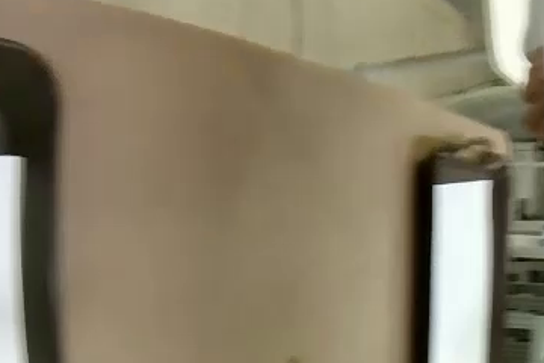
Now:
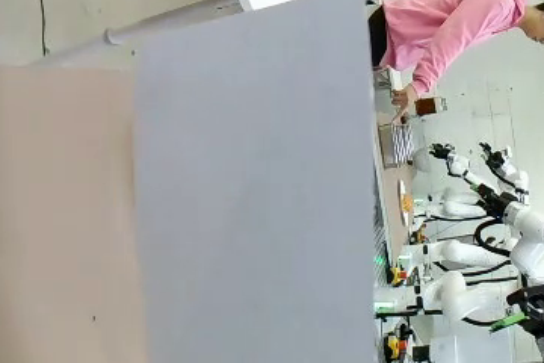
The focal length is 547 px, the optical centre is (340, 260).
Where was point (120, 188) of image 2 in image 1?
[384, 184]
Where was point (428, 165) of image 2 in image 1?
out of view
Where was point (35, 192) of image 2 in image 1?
[328, 167]
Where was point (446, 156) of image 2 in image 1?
out of view
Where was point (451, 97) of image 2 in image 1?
out of view
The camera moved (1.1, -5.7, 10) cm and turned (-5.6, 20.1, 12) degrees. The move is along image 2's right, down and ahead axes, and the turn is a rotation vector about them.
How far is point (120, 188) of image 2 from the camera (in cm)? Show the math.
Same point in image 1: (384, 184)
Lens distortion: too large to triangulate
Estimated depth ≈ 40.4 cm
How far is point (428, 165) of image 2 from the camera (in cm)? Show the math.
Same point in image 1: out of view, so can't triangulate
Estimated depth ≈ 477.8 cm
